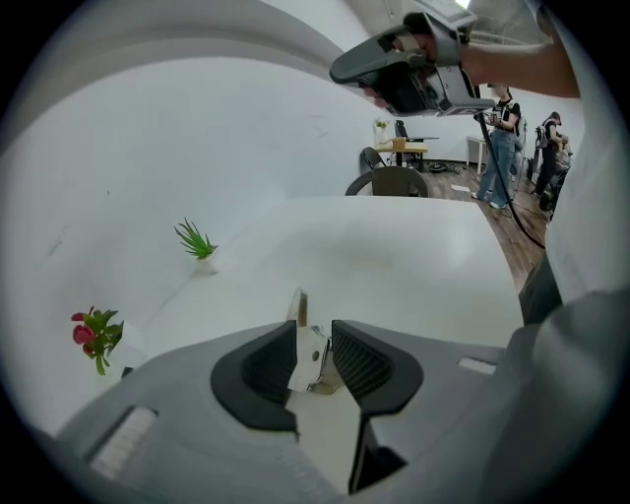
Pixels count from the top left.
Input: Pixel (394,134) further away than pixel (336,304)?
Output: yes
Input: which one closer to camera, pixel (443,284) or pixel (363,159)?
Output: pixel (443,284)
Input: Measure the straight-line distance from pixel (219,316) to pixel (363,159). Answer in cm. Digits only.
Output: 157.2
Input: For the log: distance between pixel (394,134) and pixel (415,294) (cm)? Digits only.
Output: 409.6
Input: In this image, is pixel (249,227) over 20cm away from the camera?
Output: yes
